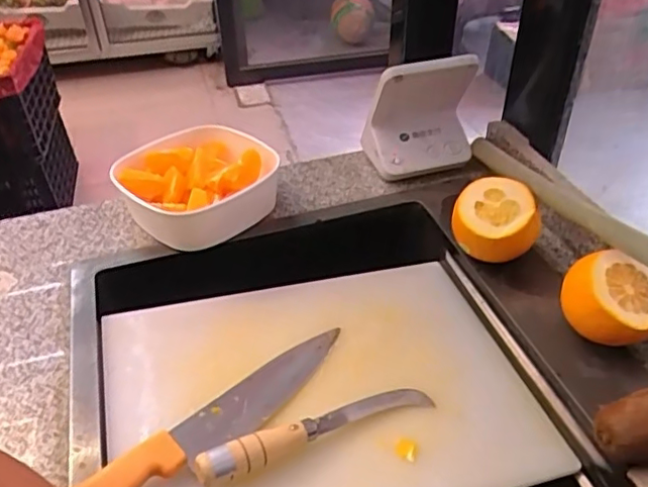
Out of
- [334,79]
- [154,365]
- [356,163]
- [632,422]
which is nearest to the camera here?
[632,422]

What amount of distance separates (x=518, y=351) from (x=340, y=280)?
194 millimetres

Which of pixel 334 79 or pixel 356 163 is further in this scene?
pixel 334 79

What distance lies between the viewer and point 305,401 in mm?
502

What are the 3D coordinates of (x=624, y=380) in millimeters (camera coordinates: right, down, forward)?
(245, 112, 491)

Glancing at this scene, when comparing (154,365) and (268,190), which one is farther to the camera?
(268,190)

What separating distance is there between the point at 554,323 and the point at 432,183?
227mm

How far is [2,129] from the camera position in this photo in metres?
1.70

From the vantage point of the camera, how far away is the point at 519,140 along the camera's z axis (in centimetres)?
68.5

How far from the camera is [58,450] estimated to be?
46.6cm

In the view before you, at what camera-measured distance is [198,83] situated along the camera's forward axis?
2751mm

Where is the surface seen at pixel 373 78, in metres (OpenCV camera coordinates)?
(0.215, -0.709, 2.587)

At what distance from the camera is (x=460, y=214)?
0.57m

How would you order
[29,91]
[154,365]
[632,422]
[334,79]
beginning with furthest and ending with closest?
[334,79]
[29,91]
[154,365]
[632,422]

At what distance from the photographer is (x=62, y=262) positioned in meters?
0.63

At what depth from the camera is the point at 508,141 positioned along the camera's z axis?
0.68 metres

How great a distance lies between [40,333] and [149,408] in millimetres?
123

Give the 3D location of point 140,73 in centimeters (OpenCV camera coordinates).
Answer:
(-83.9, -77.9, 275.8)

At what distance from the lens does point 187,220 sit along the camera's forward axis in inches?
25.30

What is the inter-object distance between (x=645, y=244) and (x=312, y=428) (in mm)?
288

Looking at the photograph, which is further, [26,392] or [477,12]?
[477,12]

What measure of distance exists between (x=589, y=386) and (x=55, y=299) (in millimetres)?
491

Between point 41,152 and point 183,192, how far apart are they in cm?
135.8
